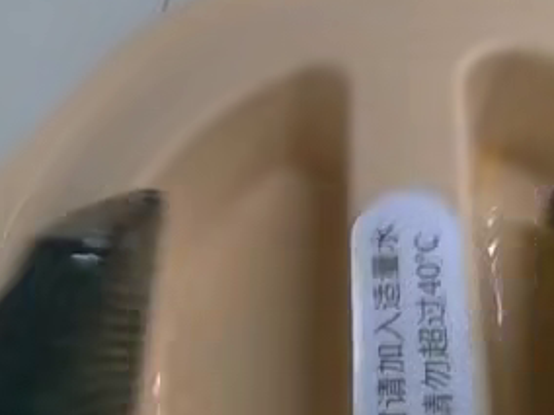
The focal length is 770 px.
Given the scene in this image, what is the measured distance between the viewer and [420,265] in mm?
85

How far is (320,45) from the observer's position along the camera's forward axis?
0.110 meters

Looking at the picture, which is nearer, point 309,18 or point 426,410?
point 426,410

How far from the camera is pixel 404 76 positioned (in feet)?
0.338

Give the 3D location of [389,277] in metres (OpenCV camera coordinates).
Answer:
(0.012, 0.008, 0.085)

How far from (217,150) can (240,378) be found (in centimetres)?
3.2

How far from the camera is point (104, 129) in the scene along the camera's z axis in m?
0.114

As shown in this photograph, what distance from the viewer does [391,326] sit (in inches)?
3.22

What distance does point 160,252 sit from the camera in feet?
0.350

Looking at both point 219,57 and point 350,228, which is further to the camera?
point 219,57

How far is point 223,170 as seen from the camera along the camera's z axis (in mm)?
112

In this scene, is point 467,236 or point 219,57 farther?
point 219,57

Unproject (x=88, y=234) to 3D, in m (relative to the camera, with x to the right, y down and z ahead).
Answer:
(-0.022, 0.003, 0.088)

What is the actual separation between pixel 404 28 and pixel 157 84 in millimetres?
38

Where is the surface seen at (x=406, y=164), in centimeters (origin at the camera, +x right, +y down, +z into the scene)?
(1.6, -0.5, 9.4)

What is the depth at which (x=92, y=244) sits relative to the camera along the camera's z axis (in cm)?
8.6

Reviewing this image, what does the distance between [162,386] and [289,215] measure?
0.030 m

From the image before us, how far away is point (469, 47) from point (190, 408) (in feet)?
0.201

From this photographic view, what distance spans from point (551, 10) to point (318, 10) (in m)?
0.033

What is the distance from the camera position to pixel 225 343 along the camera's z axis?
0.108 metres
